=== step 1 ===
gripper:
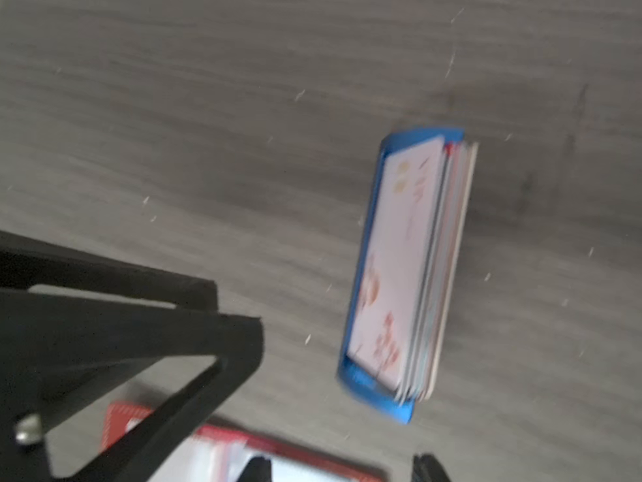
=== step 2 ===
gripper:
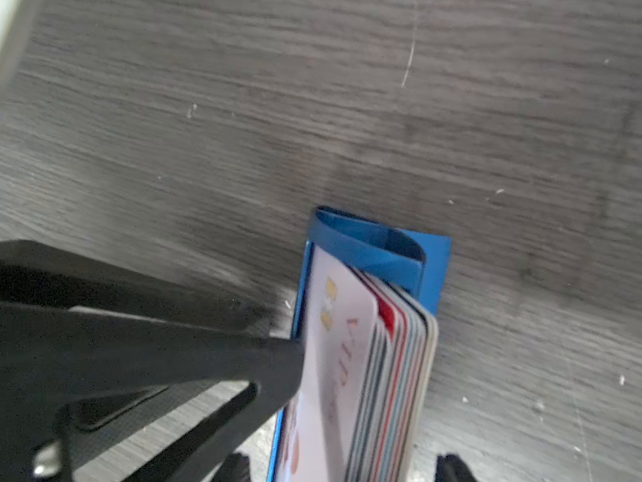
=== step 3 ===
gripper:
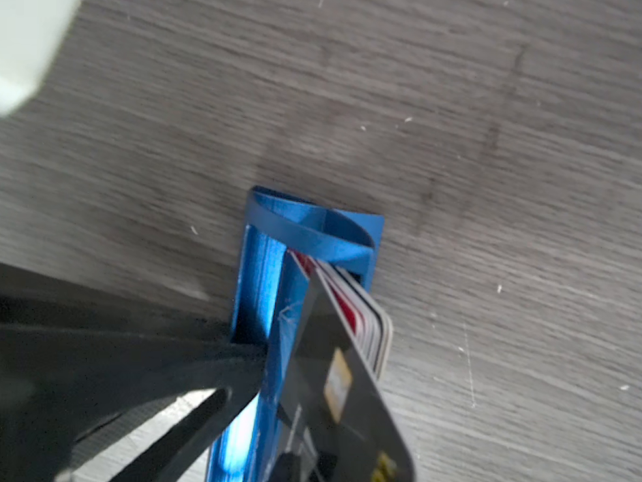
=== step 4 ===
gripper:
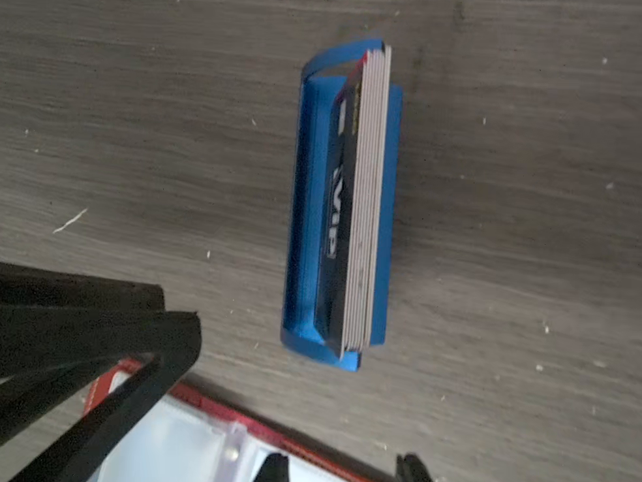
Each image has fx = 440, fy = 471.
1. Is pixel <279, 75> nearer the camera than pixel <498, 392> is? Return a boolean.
False
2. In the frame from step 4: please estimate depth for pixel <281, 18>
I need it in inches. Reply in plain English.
The depth is 8.2 inches.
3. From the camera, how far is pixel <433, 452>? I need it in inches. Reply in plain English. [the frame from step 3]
I'd estimate 6.2 inches.
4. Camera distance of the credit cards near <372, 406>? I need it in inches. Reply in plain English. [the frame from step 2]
Estimated at 3.6 inches.
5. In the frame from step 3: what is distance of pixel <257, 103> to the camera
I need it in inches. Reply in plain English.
I'd estimate 5.6 inches.
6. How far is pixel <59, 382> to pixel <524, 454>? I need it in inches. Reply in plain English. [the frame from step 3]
That's roughly 5.7 inches.
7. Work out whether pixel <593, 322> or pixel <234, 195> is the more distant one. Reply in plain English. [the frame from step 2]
That's pixel <234, 195>.
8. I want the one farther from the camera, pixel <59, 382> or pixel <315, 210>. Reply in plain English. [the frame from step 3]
pixel <315, 210>
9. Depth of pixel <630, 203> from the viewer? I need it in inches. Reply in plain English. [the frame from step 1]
Around 7.0 inches.
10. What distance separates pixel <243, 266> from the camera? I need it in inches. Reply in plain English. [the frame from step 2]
6.5 inches, roughly.
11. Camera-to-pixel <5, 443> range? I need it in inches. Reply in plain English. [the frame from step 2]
I'd estimate 3.2 inches.
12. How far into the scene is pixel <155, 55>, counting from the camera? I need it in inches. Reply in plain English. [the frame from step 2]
Approximately 6.7 inches.
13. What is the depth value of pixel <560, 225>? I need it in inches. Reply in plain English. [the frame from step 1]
Pixel <560, 225> sits about 7.4 inches away.
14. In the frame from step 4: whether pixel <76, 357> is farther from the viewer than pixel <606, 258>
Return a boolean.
False
